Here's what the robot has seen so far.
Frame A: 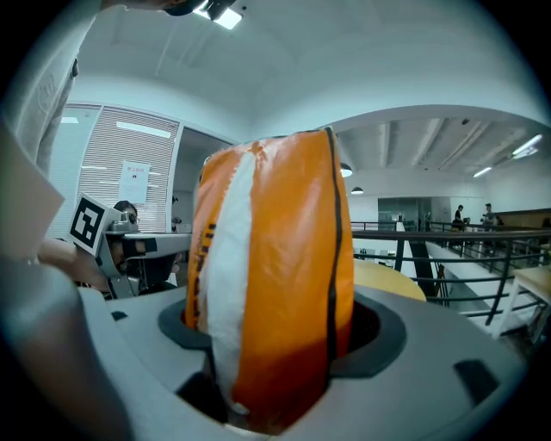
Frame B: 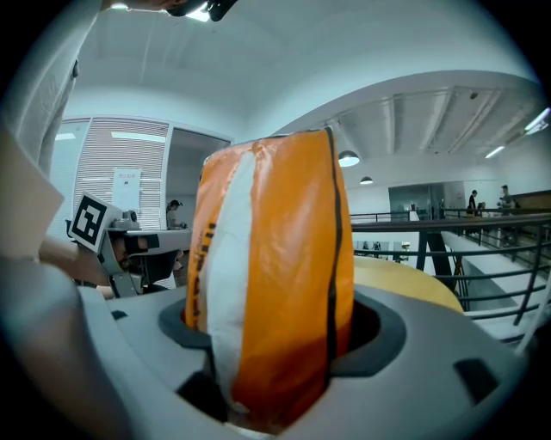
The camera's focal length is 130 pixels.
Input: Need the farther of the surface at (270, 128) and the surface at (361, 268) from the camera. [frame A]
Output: surface at (270, 128)
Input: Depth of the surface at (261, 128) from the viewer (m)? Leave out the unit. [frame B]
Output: 1.59
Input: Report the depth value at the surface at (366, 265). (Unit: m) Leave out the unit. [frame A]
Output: 0.80
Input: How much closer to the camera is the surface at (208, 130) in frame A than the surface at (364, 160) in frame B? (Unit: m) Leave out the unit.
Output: 2.80
